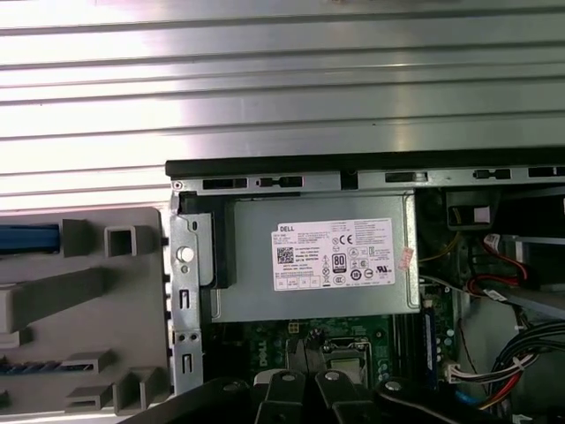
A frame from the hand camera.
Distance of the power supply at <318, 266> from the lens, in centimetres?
22.0 centimetres from the camera.

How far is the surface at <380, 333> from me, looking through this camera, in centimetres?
The depth is 35.8 centimetres.

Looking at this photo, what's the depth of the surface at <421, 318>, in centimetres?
Somewhere near 34.7 centimetres.

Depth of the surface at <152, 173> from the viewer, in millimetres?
Looks like 375 millimetres.

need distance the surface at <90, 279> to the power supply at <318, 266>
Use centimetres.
Looks like 24.6 centimetres.

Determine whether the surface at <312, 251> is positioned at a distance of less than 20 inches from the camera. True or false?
true

